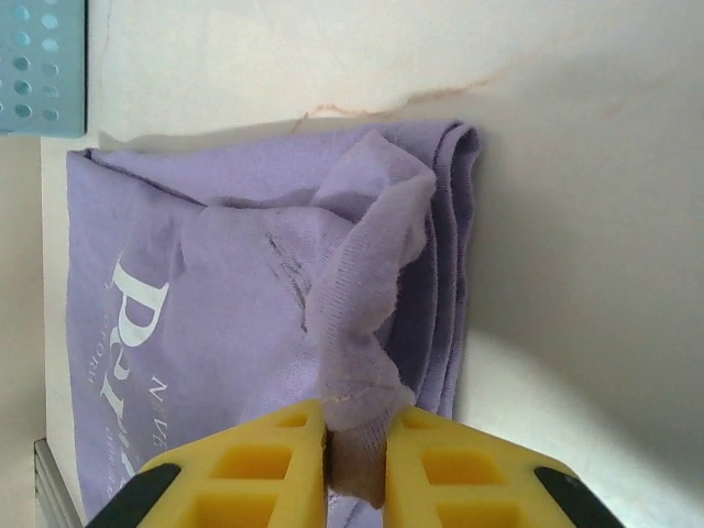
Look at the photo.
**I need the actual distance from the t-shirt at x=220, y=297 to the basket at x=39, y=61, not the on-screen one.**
Approx. 24.2 cm.

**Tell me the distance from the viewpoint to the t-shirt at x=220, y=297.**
Approx. 17.2 cm.

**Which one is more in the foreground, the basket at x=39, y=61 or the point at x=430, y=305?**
The point at x=430, y=305.

